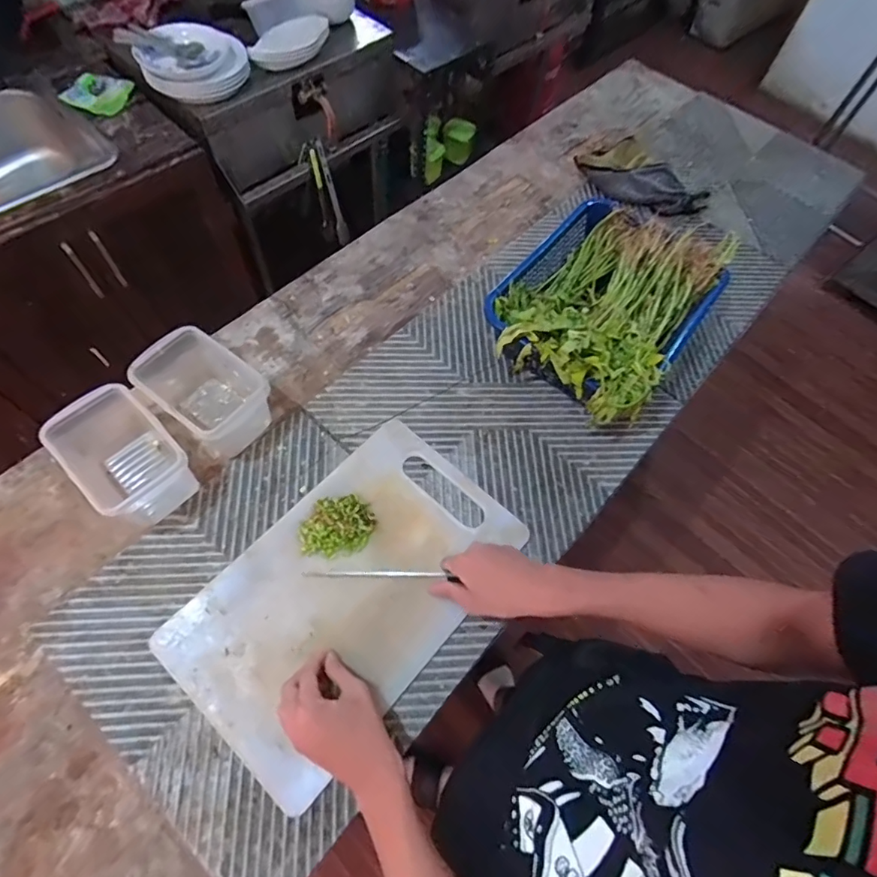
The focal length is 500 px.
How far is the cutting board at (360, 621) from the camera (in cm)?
59.9
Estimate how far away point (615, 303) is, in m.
0.69
